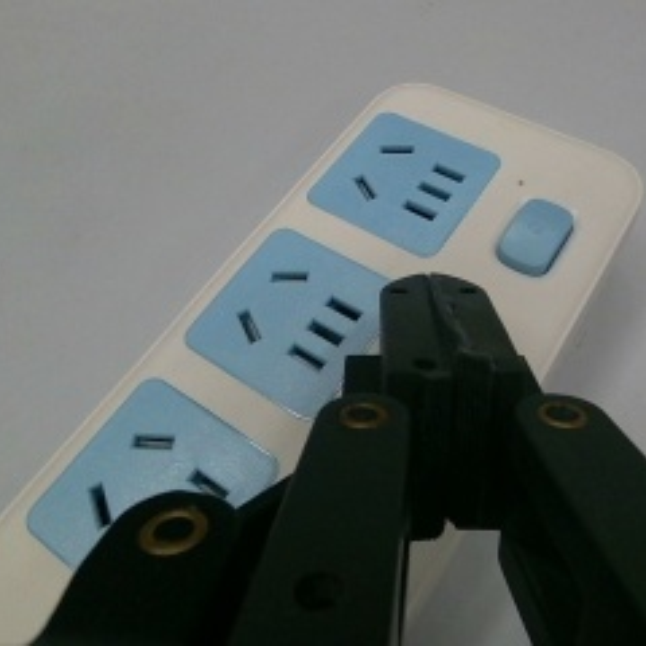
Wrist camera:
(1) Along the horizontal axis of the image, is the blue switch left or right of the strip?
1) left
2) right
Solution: 2)
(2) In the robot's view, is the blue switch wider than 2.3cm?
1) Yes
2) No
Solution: 2)
